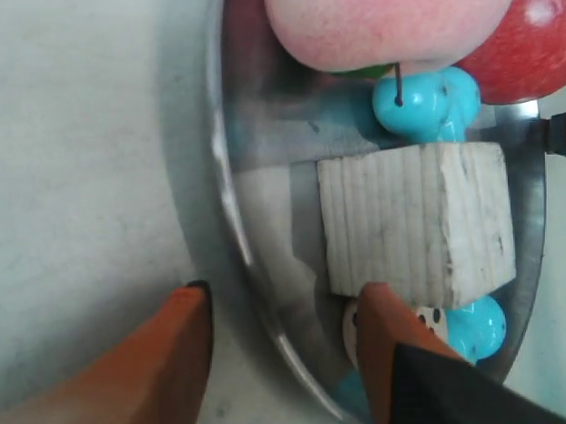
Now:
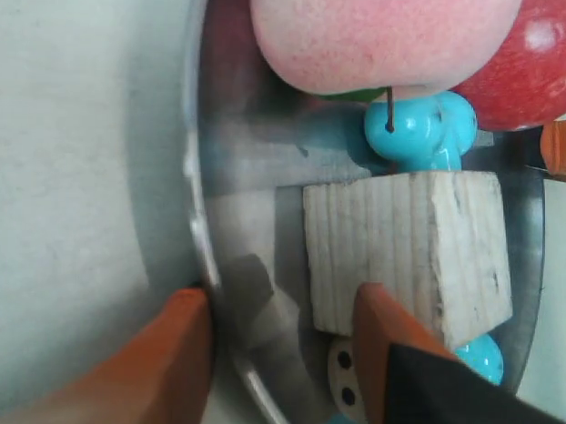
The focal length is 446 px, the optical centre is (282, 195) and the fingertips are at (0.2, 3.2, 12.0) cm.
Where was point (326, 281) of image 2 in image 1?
[341, 250]
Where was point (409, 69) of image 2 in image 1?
[416, 45]
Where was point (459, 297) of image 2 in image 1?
[468, 258]
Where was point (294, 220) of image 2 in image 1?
[310, 193]
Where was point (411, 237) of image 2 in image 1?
[422, 205]
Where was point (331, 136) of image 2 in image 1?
[342, 114]
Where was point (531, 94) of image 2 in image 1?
[532, 66]
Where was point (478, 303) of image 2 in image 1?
[484, 264]
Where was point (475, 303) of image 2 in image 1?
[482, 264]
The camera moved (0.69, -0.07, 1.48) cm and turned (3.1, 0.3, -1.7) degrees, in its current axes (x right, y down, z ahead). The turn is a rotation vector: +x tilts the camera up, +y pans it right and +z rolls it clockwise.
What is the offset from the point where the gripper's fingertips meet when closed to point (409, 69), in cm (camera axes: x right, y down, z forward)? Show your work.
Same point in image 1: (416, 45)
Lens distortion: small
With the camera's turn undone = (416, 45) rotated by (-3.1, -0.3, 1.7) degrees = (415, 76)
Disparity in y = 76 - 69 = 7 px, too small to triangulate
Depth by eye ≈ 11.9 cm
Right of the camera = (x - centre x) * depth / focal length = (409 - 282) * 11.9 / 446 = 3.4 cm
Down from the camera = (y - centre y) * depth / focal length = (69 - 195) * 11.9 / 446 = -3.4 cm
Offset = (right, down, depth) - fingertips = (3.4, -3.4, 11.9) - (0.2, 3.2, 12.0) = (3.2, -6.6, -0.1) cm
Is that point where the fingertips would close? no
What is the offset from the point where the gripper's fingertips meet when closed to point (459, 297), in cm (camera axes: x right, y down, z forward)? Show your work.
Same point in image 1: (468, 258)
Lens distortion: small
With the camera's turn undone = (468, 258) rotated by (-3.1, -0.3, 1.7) degrees = (465, 288)
Disparity in y = 288 - 297 = -9 px, too small to triangulate
Depth by eye ≈ 12.4 cm
Right of the camera = (x - centre x) * depth / focal length = (459 - 282) * 12.4 / 446 = 4.9 cm
Down from the camera = (y - centre y) * depth / focal length = (297 - 195) * 12.4 / 446 = 2.8 cm
Offset = (right, down, depth) - fingertips = (4.9, 2.8, 12.4) - (0.2, 3.2, 12.0) = (4.7, -0.4, 0.4) cm
Is that point where the fingertips would close? maybe
